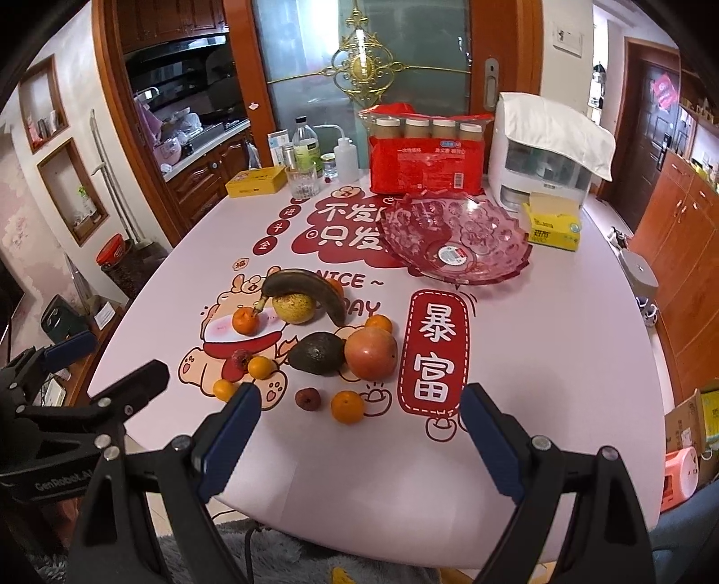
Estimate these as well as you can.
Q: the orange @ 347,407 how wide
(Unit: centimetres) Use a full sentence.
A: The span of the orange @ 347,407 from edge to edge is 3.9 cm.
